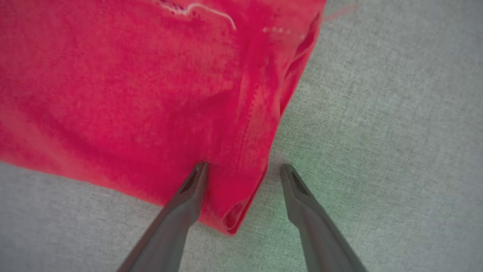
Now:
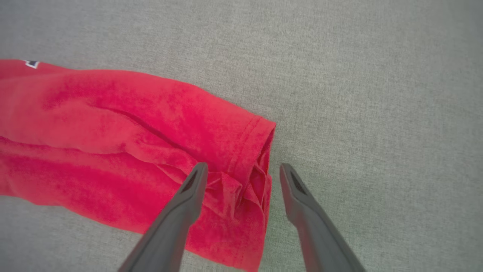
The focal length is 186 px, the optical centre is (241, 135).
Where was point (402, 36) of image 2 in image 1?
out of view
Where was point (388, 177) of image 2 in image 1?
[432, 200]
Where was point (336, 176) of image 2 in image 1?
[375, 197]
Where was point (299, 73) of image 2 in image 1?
[362, 25]
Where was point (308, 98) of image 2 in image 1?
[368, 74]
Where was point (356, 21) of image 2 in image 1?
out of view
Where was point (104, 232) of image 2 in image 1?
[39, 251]
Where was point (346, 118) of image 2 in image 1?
[411, 115]
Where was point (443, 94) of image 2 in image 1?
out of view
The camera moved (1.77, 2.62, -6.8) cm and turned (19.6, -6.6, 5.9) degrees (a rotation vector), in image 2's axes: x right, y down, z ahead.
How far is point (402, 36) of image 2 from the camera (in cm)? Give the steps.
In image 1: out of view, so can't triangulate
Estimated depth ~ 19.0 cm
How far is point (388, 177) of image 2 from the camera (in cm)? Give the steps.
In image 1: (432, 200)
Lens distortion: too large to triangulate
Estimated depth ~ 14.6 cm
